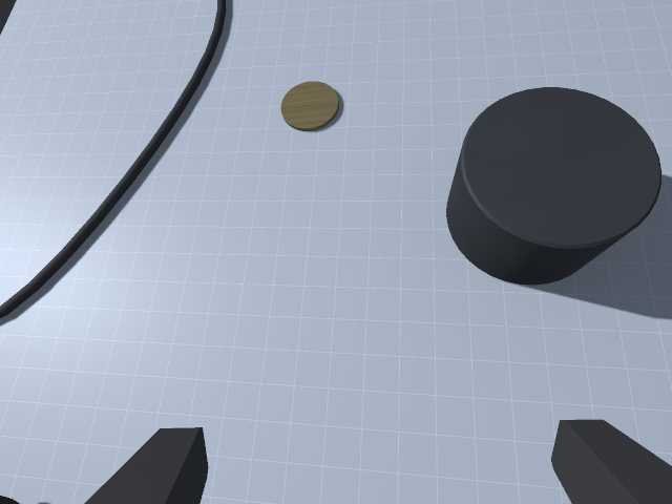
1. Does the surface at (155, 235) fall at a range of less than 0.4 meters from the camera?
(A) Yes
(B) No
A
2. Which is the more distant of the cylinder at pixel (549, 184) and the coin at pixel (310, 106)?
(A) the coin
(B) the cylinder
A
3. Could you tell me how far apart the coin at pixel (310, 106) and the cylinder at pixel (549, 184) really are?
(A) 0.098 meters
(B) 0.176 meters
A
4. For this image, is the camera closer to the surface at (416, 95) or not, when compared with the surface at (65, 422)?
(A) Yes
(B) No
B
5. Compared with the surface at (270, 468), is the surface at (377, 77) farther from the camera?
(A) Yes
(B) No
A
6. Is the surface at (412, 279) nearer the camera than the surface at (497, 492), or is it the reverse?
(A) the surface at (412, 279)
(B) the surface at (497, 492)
B
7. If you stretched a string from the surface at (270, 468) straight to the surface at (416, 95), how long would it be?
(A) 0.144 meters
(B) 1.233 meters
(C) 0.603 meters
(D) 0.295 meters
A
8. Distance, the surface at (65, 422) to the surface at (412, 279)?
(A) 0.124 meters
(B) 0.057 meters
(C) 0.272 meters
A
